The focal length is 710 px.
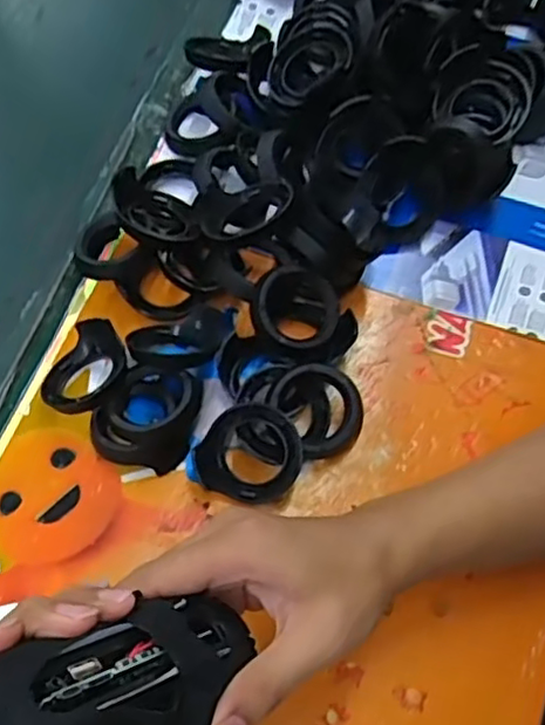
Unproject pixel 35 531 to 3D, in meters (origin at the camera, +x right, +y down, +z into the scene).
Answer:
(-0.149, 0.106, 0.426)

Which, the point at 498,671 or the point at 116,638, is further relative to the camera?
the point at 498,671

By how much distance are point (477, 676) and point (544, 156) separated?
0.40 metres

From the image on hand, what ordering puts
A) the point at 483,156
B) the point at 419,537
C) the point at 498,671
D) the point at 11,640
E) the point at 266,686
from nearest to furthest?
the point at 11,640
the point at 266,686
the point at 419,537
the point at 498,671
the point at 483,156

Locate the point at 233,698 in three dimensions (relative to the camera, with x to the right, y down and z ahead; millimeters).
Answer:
(-16, 144, 282)

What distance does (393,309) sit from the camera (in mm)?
529

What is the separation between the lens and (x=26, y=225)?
0.57 metres

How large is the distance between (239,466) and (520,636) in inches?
7.91

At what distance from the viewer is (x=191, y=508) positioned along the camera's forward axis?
0.44 meters

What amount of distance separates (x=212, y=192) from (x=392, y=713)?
36.1 cm

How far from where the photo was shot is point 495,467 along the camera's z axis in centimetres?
39.7

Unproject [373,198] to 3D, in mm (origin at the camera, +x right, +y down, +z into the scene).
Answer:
(70, -110, 545)

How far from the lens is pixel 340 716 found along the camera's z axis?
382mm

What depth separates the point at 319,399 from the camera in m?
0.47

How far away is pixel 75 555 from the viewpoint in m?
0.42

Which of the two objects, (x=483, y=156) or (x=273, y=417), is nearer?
(x=273, y=417)

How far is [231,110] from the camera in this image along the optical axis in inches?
22.92

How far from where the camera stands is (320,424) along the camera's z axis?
0.47m

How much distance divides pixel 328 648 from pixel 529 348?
295 millimetres

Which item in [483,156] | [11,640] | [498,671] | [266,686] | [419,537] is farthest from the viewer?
[483,156]

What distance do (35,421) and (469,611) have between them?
0.30 meters

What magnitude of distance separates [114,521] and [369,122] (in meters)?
0.33

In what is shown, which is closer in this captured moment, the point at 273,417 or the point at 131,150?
the point at 273,417
